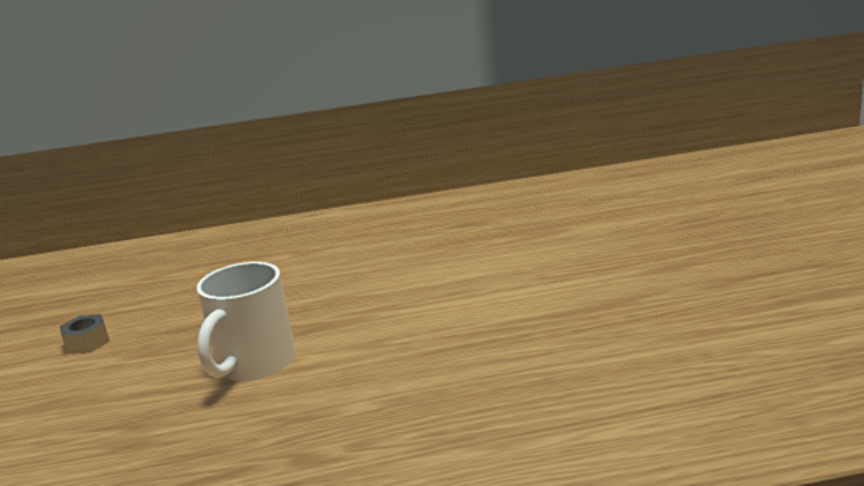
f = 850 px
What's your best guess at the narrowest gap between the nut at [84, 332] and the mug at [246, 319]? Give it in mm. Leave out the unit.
129

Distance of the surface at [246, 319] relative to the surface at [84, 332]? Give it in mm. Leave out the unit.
194

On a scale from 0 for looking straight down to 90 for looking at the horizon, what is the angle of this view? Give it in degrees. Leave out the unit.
67

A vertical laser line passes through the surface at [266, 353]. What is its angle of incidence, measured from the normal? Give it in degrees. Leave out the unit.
90

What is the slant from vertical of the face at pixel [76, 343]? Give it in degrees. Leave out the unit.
0

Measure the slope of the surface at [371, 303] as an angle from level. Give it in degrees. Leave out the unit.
0

